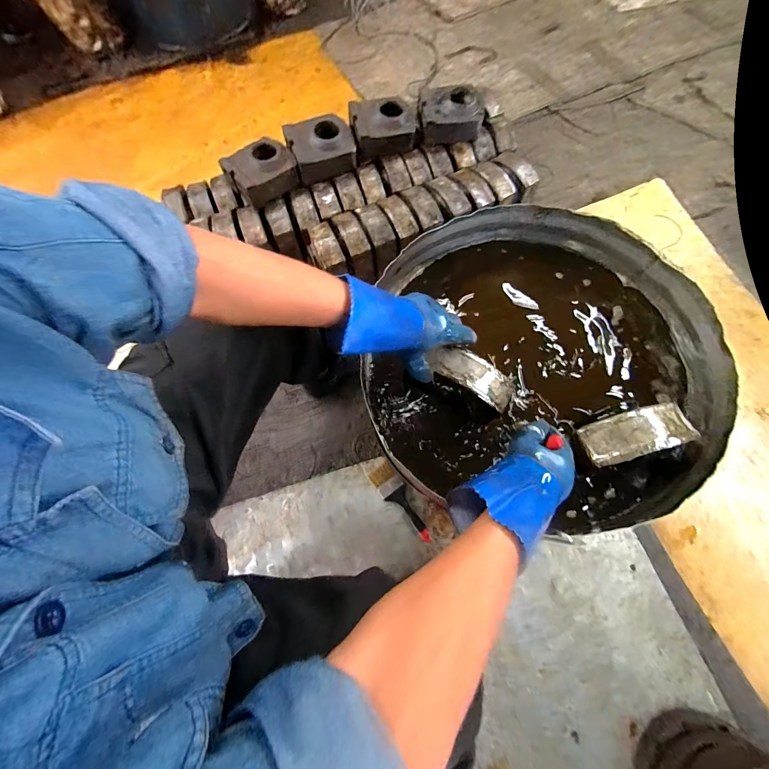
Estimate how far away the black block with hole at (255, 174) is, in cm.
97.7
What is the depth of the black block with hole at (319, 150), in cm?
99.2
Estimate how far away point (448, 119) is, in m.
0.976
